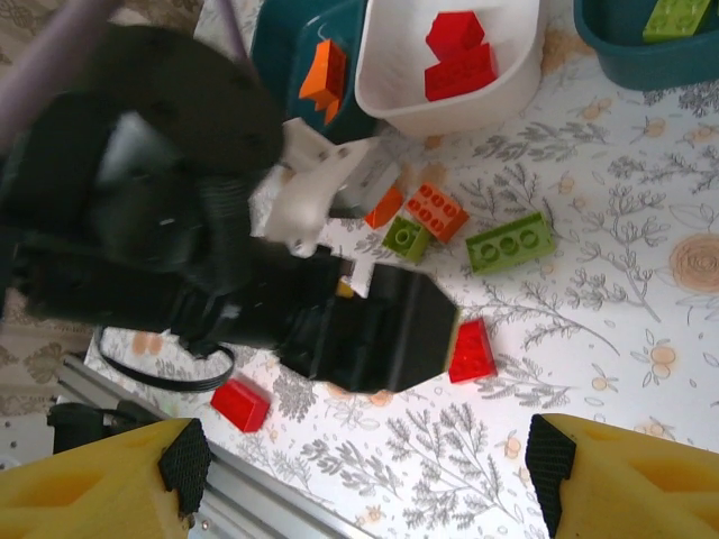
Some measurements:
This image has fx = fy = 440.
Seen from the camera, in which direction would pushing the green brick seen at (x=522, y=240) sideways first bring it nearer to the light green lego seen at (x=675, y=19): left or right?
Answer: Right.
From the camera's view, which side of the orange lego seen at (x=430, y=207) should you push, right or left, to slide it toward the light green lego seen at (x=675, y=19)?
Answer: Left.
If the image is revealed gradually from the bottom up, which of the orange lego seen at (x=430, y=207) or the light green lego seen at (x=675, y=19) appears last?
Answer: The light green lego.
